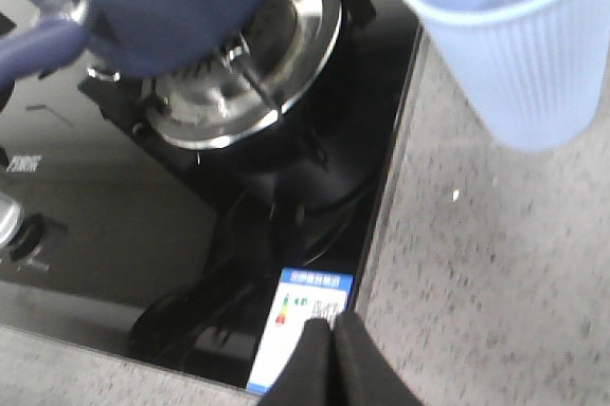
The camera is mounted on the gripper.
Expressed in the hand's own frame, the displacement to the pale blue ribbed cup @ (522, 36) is seven centimetres right, six centimetres up and ten centimetres forward.
